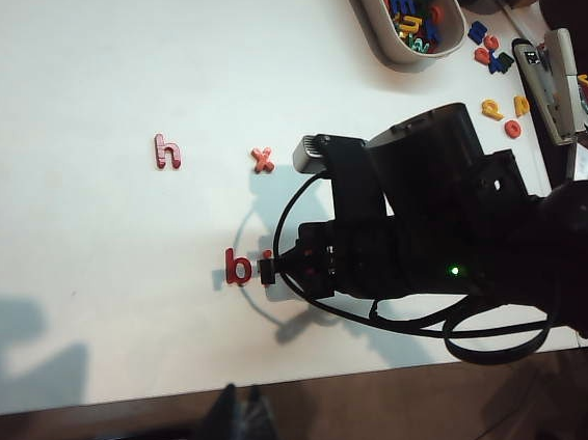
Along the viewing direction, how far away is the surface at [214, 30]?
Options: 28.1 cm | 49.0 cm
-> 49.0 cm
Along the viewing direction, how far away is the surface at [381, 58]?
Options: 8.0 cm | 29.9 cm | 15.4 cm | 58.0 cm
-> 58.0 cm
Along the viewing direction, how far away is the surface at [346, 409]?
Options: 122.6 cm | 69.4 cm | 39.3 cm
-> 122.6 cm
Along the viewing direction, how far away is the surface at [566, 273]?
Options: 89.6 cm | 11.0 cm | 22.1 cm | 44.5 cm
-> 22.1 cm
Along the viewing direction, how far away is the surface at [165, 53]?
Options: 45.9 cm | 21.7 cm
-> 45.9 cm
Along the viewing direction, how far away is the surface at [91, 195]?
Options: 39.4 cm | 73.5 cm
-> 39.4 cm
